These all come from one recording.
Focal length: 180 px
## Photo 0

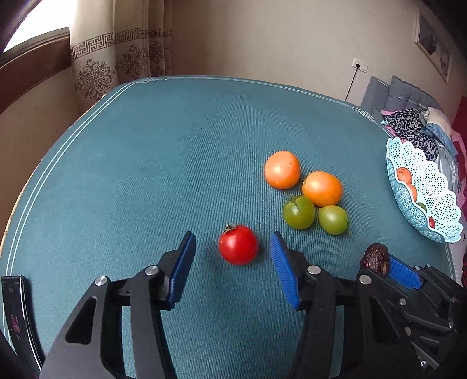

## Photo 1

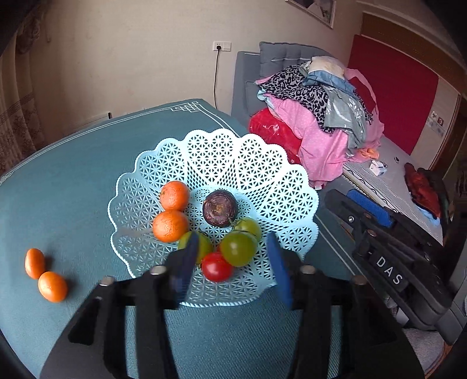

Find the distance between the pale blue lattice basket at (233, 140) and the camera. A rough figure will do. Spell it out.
twenty-five centimetres

